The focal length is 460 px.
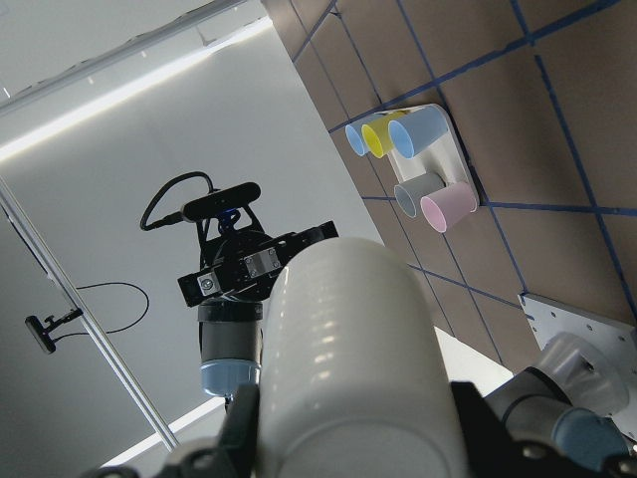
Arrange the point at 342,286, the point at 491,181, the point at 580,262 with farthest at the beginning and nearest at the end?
the point at 491,181 > the point at 580,262 > the point at 342,286

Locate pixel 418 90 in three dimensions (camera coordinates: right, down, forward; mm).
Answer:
(180, -275, 854)

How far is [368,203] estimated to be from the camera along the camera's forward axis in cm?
148.6

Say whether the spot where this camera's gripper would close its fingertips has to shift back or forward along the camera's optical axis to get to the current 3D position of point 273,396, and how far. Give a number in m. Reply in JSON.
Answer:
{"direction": "back", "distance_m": 0.027}

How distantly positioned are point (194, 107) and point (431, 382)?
7.084 feet

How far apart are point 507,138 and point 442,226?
0.226 meters

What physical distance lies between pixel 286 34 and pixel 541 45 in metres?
0.944

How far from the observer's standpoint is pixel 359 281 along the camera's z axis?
0.161 meters

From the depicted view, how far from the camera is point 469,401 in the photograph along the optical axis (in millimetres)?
137

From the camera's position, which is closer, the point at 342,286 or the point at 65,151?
the point at 342,286

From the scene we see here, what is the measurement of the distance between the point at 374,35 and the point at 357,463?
896 mm

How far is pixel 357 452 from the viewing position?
121mm

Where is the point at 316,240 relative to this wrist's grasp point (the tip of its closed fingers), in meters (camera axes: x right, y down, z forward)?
(-0.016, -0.056, 0.296)

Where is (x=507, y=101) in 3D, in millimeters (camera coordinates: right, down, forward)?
(264, -196, 655)

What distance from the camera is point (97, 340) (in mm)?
1376

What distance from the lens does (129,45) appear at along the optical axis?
1485mm

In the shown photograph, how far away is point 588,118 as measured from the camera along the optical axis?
54.4 centimetres

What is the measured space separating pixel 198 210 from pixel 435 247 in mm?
792

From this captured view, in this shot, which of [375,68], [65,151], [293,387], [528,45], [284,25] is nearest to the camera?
[293,387]

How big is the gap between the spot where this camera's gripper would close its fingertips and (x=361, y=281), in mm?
43

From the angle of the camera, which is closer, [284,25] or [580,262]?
[580,262]

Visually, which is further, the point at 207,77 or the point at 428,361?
the point at 207,77

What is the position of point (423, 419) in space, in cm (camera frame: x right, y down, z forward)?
(2.7, 4.7, 12.1)

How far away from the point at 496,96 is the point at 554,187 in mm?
157

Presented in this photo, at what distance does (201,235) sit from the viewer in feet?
1.730

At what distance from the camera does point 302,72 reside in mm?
1398

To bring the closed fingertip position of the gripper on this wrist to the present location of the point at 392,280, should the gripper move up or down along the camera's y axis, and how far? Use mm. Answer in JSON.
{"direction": "up", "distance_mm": 43}
